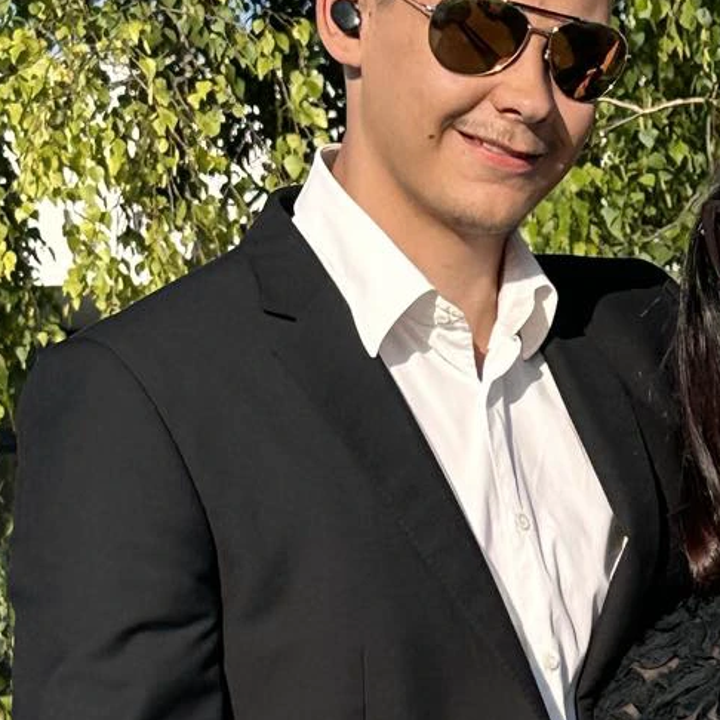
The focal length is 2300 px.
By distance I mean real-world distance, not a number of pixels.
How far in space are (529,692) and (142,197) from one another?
3.72 meters

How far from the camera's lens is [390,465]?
85.6 inches

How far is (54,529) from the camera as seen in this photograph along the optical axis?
2.06m

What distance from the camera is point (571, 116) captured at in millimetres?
2345

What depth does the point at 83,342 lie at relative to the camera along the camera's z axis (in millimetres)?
2127

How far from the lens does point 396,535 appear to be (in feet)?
7.01

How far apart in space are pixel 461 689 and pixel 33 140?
364cm

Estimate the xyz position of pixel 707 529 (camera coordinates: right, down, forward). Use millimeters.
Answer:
(367, 179, 2408)

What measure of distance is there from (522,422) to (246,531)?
0.43 m

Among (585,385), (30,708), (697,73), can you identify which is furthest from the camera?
(697,73)

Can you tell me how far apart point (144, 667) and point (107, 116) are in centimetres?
379

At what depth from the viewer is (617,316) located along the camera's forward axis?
8.65 feet

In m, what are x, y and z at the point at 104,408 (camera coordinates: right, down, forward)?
(-0.23, 0.04, 2.09)

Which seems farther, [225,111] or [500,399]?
[225,111]

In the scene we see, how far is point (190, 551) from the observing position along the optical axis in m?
2.04

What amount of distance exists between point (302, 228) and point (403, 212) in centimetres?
11

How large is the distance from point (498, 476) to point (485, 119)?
36cm

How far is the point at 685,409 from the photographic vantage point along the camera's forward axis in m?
2.53

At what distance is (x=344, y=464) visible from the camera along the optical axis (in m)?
2.16

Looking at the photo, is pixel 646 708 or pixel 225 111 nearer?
pixel 646 708

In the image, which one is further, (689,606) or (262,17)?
(262,17)

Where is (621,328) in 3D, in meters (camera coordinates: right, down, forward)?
(0.30, -0.04, 2.62)

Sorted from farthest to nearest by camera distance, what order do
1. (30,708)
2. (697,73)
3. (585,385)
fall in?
(697,73) → (585,385) → (30,708)
